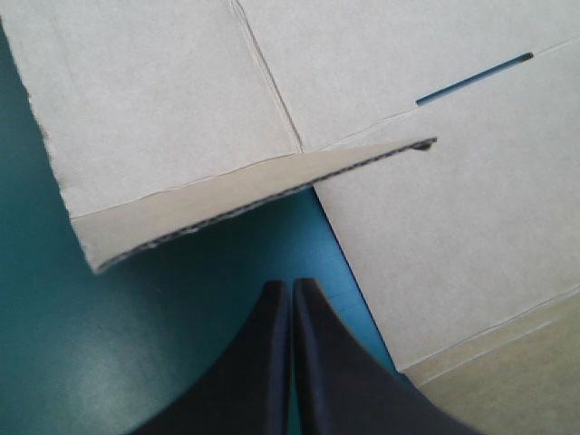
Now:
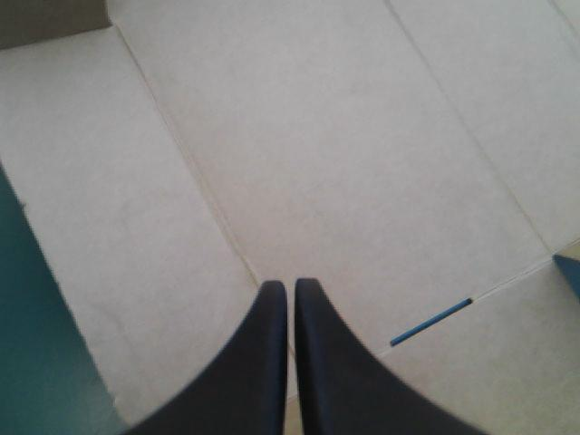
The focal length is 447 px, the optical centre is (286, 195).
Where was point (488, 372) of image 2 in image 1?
[548, 144]
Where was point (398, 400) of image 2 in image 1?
on the gripper
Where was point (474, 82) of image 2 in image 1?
out of view
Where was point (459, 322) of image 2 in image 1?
[514, 80]
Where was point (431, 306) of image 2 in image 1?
[477, 59]
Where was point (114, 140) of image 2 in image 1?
out of view
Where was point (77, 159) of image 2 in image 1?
out of view
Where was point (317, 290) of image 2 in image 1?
on the gripper
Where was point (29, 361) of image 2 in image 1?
out of view
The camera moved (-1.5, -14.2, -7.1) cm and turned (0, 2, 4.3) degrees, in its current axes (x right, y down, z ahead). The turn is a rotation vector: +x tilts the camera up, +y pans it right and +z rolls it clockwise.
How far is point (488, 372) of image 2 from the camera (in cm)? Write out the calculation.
In image 1: (548, 144)
Lens distortion: small
With the camera's turn undone = (548, 144) rotated by (0, -2, -4.3) degrees = (523, 126)
Disparity in y = 126 - 372 = -246 px
Pixels from centre = 126 - 195 = -69 px
Depth = (focal length * move down - pixels from centre * move ahead) / disparity = (447 * (-14.2) - (-69) * (-7.1)) / (-246) = (-6347.4 - 489.9) / (-246) = -6837.3 / (-246) = 27.8 cm
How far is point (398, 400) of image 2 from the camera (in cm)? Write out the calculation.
In image 1: it moves with the camera, so can't triangulate
Depth by eye ~ 6.6 cm
